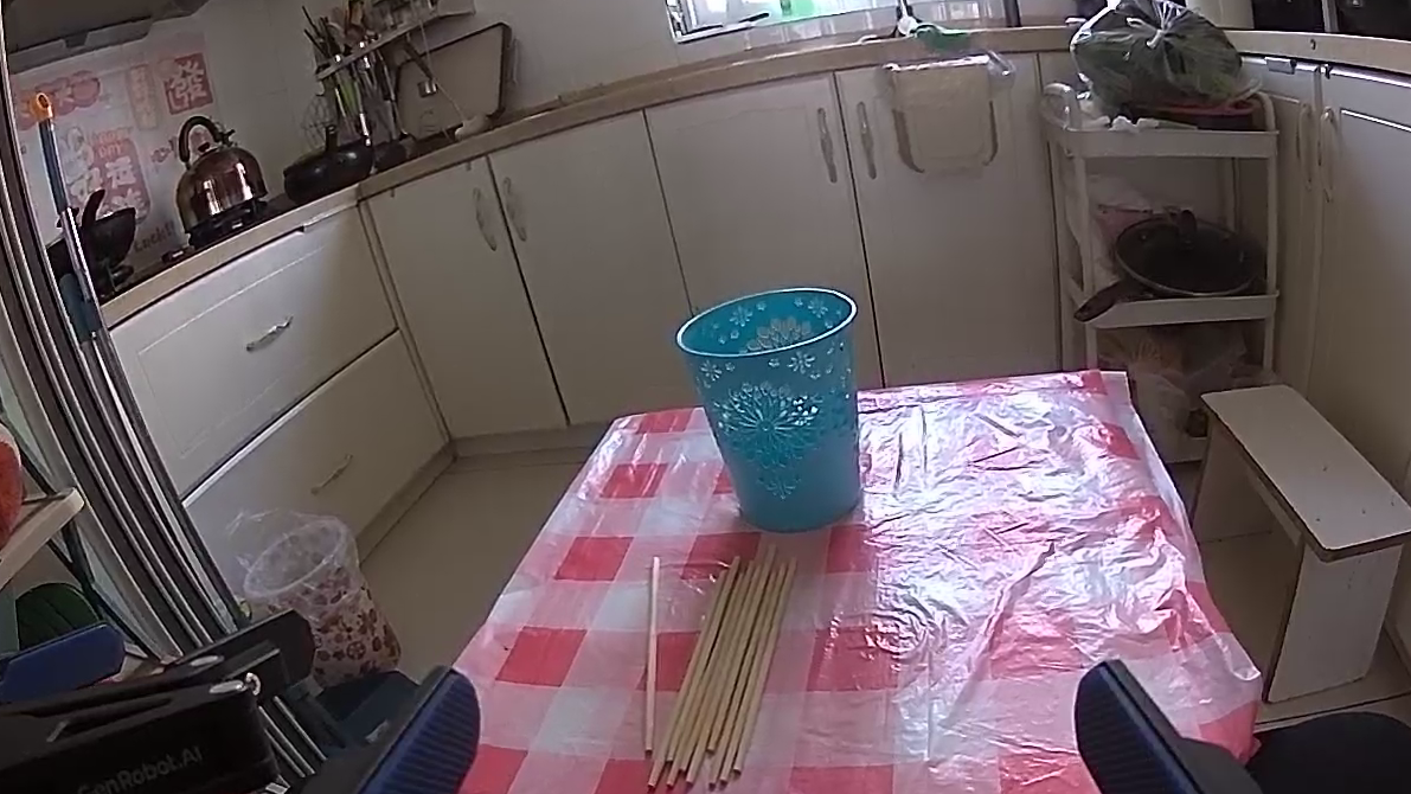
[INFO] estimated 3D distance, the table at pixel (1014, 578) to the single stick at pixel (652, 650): 10 inches.
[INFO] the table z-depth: 18 inches.
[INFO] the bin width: 4 inches.
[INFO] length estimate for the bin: 8 inches.
